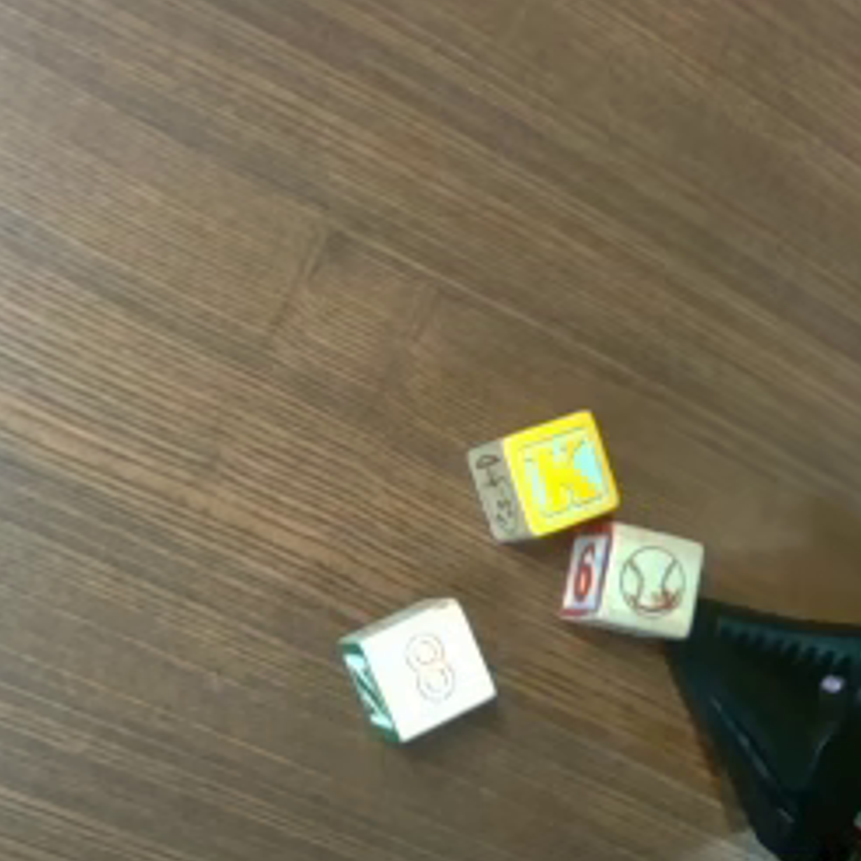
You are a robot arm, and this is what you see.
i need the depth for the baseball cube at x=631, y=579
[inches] 12.9 inches or so.
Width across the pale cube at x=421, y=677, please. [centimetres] 3.3 centimetres, roughly.
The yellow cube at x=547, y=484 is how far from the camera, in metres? It's roughly 0.320 metres from the lens.
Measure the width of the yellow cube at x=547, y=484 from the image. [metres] Something like 0.038 metres.
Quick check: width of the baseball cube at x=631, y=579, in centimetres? 3.7 centimetres, roughly.
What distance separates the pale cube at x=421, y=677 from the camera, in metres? I'd estimate 0.306 metres.
